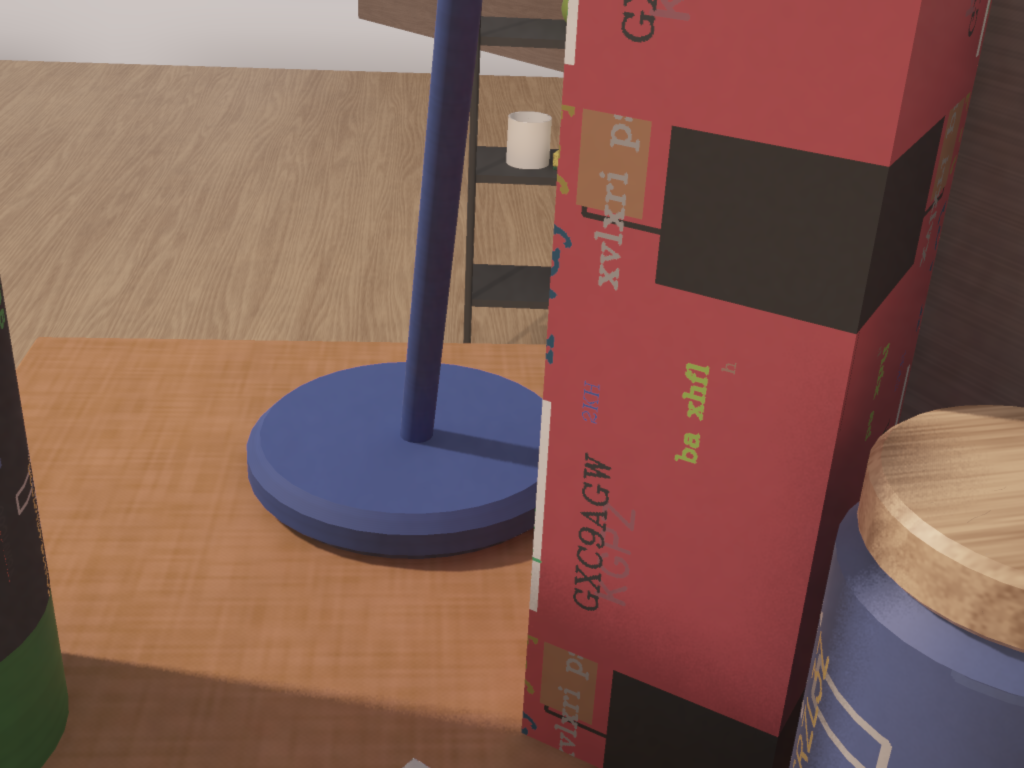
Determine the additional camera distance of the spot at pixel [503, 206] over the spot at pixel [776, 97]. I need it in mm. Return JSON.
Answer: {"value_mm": 3064}
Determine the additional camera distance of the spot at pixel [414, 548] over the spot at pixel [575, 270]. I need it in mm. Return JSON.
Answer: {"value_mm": 128}
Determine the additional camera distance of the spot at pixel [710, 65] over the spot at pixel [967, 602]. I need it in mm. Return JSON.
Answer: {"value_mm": 32}
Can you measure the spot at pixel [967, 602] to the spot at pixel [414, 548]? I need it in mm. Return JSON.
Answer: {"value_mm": 222}
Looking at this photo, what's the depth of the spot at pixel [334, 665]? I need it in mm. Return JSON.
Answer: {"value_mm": 352}
